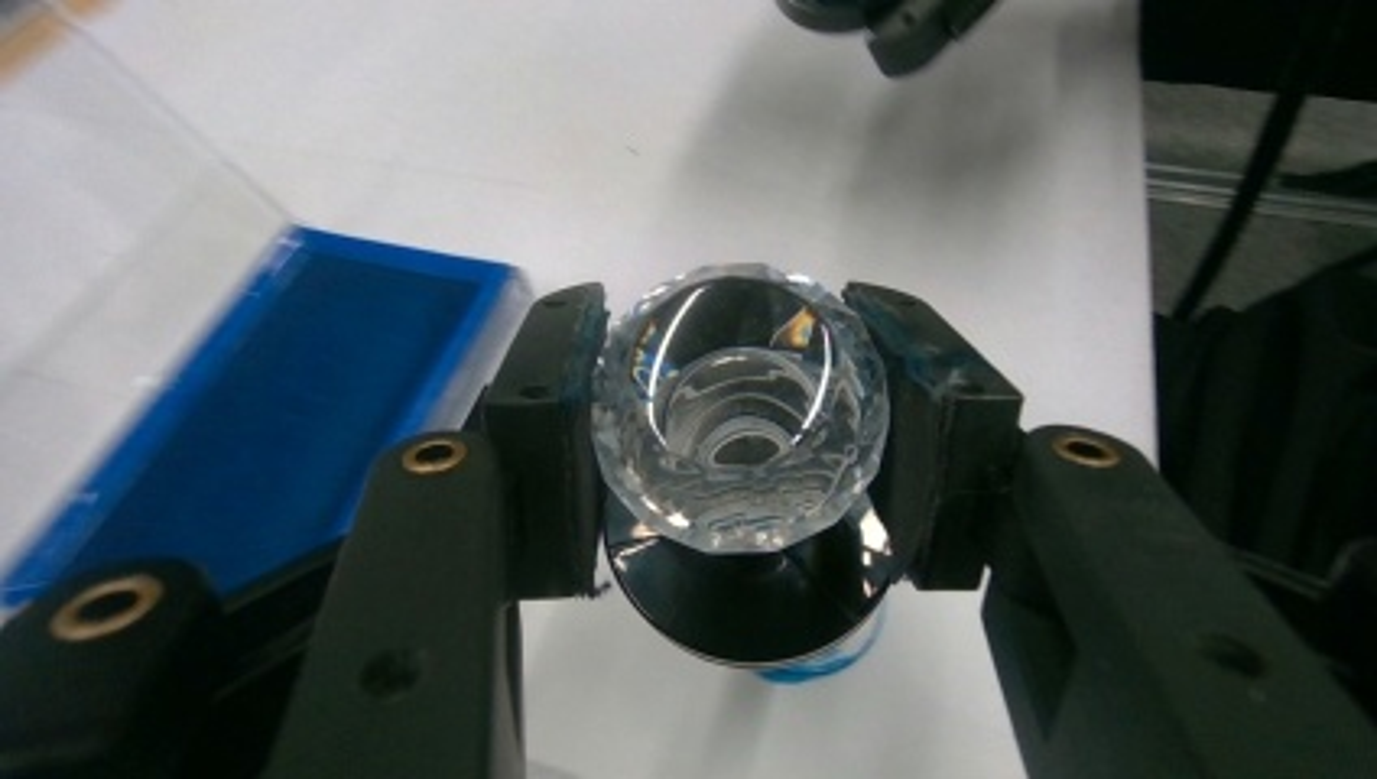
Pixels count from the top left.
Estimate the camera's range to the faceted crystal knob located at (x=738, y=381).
9.0 centimeters.
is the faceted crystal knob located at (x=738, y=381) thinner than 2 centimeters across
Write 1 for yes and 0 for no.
0
